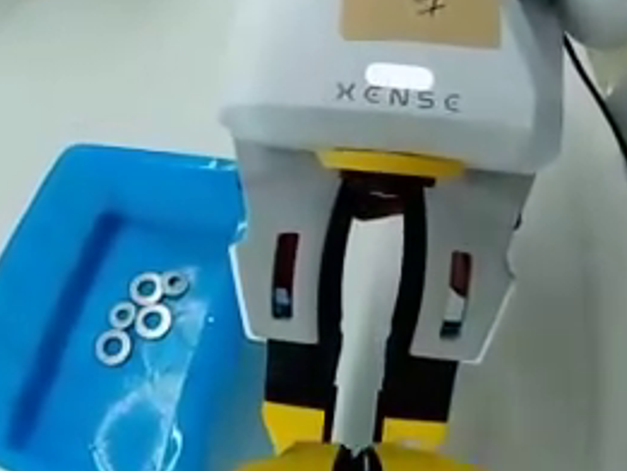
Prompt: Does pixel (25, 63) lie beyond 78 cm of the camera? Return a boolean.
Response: false

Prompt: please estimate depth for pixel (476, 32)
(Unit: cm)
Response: 7.1

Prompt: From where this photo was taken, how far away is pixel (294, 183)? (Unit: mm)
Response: 142

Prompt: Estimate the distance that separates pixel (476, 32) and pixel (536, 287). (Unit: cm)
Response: 21.5

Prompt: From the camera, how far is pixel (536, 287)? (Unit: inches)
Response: 10.0

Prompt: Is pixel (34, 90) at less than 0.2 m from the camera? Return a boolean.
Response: false

